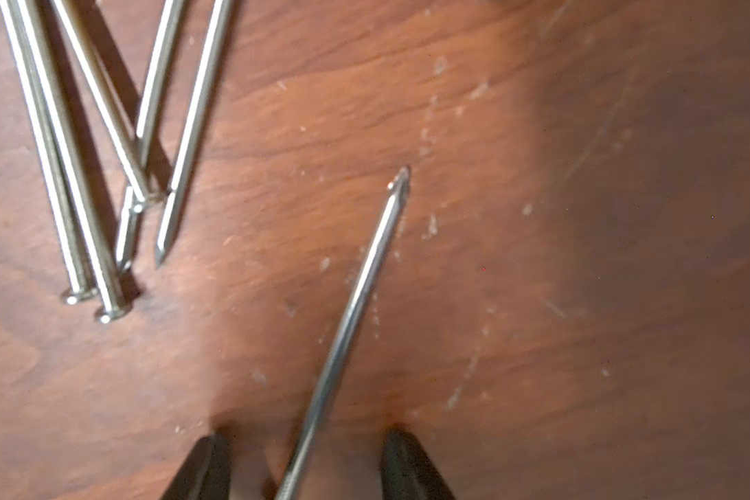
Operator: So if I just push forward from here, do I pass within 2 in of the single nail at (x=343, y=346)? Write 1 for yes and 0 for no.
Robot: 1
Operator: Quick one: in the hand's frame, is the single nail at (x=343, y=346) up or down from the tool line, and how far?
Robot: Go 1.0 in up.
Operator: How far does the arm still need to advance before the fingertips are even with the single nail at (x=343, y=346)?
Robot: 0.2 in in the pointing direction.
